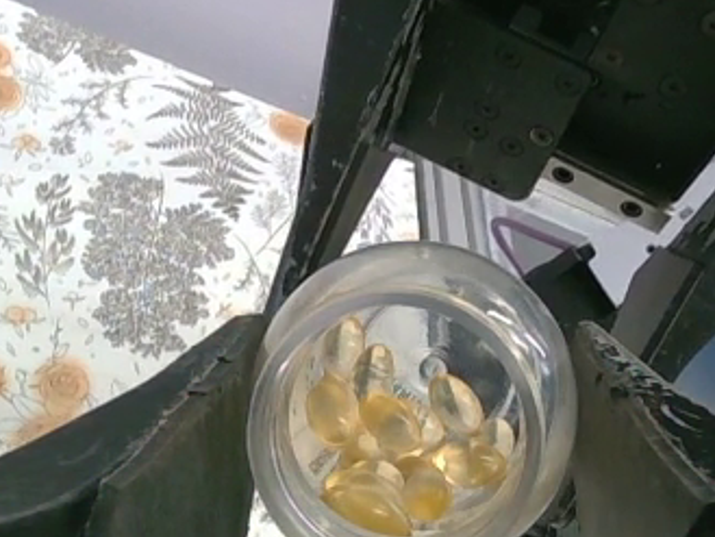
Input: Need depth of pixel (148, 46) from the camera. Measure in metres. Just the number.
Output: 0.759
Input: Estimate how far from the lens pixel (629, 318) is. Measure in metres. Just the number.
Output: 0.187
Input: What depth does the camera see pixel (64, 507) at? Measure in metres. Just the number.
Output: 0.070
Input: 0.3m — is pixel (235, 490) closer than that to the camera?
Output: Yes
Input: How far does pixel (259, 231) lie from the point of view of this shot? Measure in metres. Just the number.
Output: 0.640
